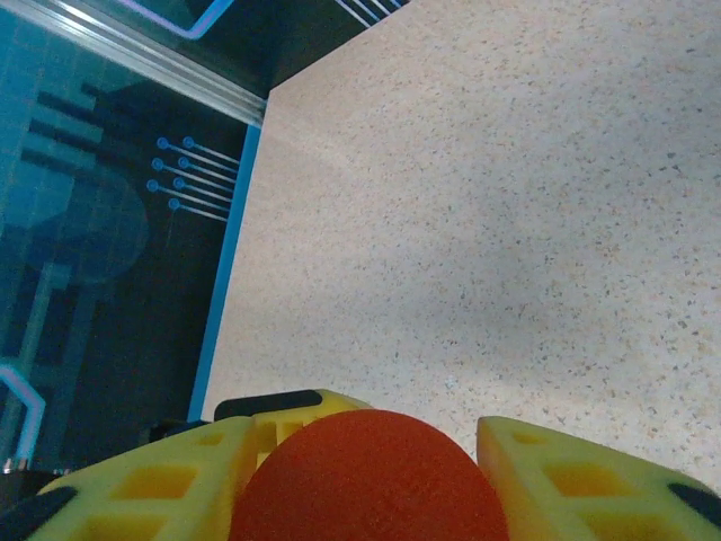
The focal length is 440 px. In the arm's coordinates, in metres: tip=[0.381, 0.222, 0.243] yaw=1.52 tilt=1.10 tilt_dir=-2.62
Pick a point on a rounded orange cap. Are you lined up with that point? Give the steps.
Rounded orange cap: at (371, 480)
Spot straight below the gripper: (368, 438)
Gap right in the picture ≈ 0.014 m
Gap up in the picture ≈ -0.007 m
Picture right, in the arm's axes = (cos(yaw), sin(yaw)) = (cos(1.52), sin(1.52)) = (0.051, 0.999)
Picture up, in the arm's axes = (-sin(yaw), cos(yaw)) = (-0.999, 0.051)
Move = gap right × picture right + gap up × picture up = 0.014 × (0.051, 0.999) + (-0.007) × (-0.999, 0.051) = (0.008, 0.014) m
Goal = tip + move = (0.381, 0.222) + (0.008, 0.014) = (0.389, 0.236) m
Length of the move = √(0.008² + 0.014²) = 0.016 m
Lined up (within 0.02 m)? 0.016 < 0.02, so yes
